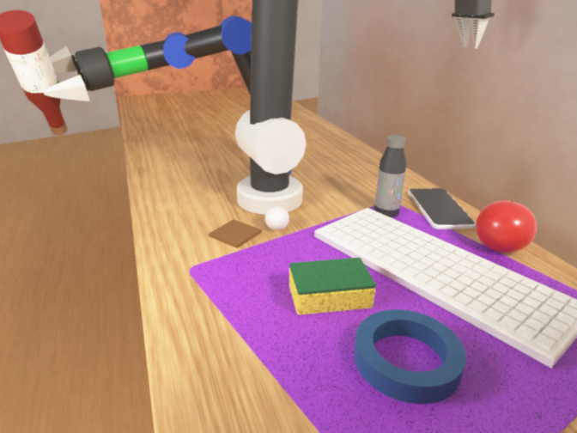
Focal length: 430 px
(1) Given the keyboard located at x=464, y=284 and the phone located at x=440, y=209, return the one closer to the camera.
(a) the phone (b) the keyboard
Solution: b
(2) What's the depth of the bottle located at x=391, y=177 in this frame?
(a) 7.4 in (b) 29.0 in (c) 14.7 in
Solution: b
(3) I'd like to know which is nearer the camera: the surface at x=76, y=196 or the ball located at x=276, y=218.
(a) the ball located at x=276, y=218 (b) the surface at x=76, y=196
Solution: a
(4) How far off is the surface at x=531, y=49 from whoever took this picture?
(a) 36.5 in (b) 54.9 in
Solution: a
(5) Can you tell me whether the surface at x=368, y=196 or the surface at x=277, y=236 is closer to the camera?
(a) the surface at x=277, y=236 (b) the surface at x=368, y=196
Solution: a
(6) Estimate the camera's range to the surface at x=290, y=66.
(a) 49.0 in (b) 27.4 in (c) 87.5 in (d) 156.3 in
Solution: b
(7) What's the distance to the surface at x=27, y=423 from the camera position?
(a) 72.0 in (b) 27.1 in (c) 117.3 in (d) 44.2 in
Solution: d
